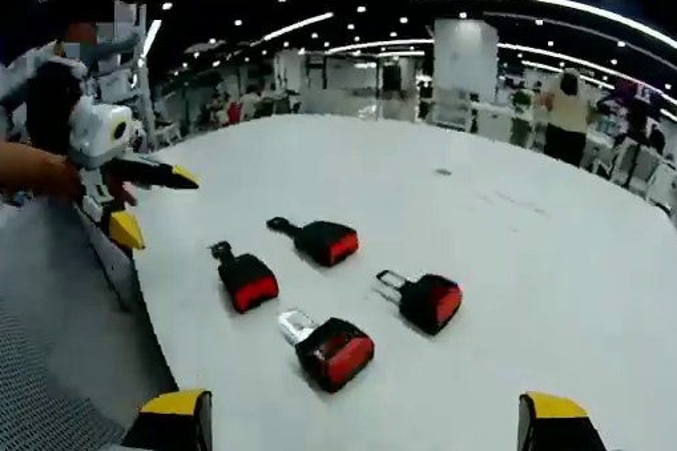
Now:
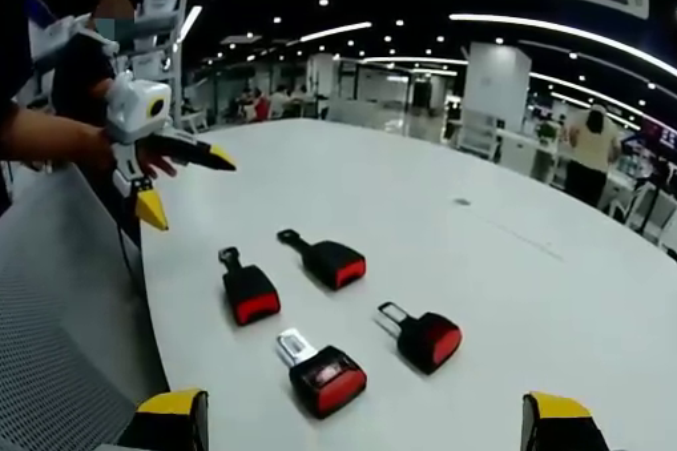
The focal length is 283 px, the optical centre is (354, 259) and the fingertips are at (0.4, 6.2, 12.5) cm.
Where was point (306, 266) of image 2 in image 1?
[299, 248]
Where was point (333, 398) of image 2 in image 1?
[343, 368]
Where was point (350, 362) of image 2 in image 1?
[355, 330]
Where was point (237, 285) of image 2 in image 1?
[233, 275]
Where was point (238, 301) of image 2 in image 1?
[236, 290]
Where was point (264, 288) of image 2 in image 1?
[260, 273]
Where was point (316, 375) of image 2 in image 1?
[323, 348]
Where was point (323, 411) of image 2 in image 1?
[335, 383]
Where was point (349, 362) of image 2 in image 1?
[354, 331]
